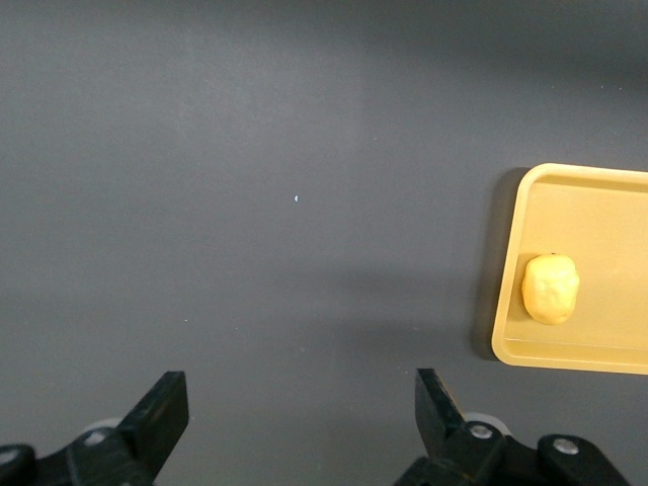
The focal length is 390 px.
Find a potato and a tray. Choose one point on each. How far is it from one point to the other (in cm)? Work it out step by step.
Potato: at (550, 290), depth ≈ 47.4 cm
Tray: at (597, 209), depth ≈ 50.6 cm
Difference across the image ≈ 13.0 cm
Depth difference = 50.6 − 47.4 = 3.2 cm
Total distance = √(difference across the image² + depth difference²) = √(13.0² + 3.2²) = 13.4 cm
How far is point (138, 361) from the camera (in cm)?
52.9
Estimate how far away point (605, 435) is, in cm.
56.6
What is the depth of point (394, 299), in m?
0.52
